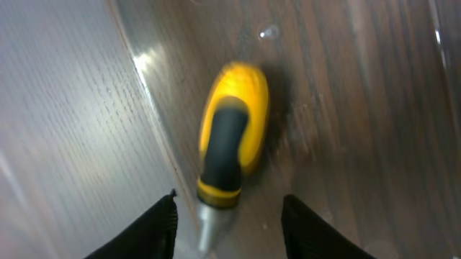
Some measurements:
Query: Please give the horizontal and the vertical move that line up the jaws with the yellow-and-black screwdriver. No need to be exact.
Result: right: 0 centimetres, up: 3 centimetres
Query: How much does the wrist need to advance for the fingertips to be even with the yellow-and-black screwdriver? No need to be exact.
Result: 3 centimetres
